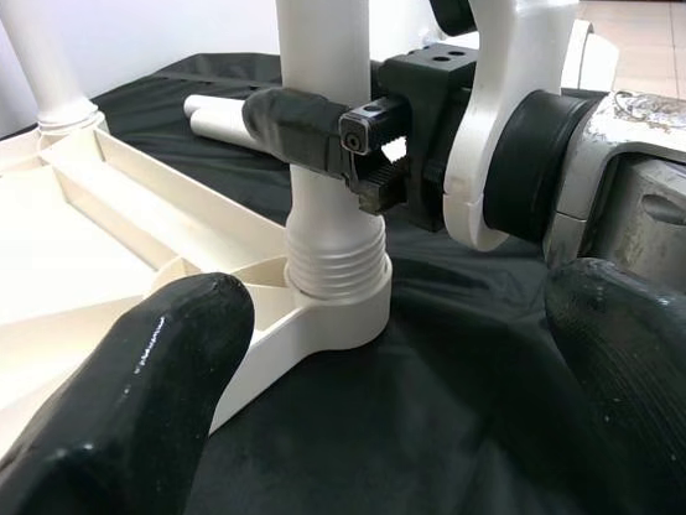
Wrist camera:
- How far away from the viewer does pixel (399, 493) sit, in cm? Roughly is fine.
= 19
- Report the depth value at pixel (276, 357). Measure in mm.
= 225
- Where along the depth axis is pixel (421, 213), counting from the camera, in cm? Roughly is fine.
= 17
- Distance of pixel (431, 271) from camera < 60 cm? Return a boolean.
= true
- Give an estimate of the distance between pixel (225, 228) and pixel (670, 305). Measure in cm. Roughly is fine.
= 28
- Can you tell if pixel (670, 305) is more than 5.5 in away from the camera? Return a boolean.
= false
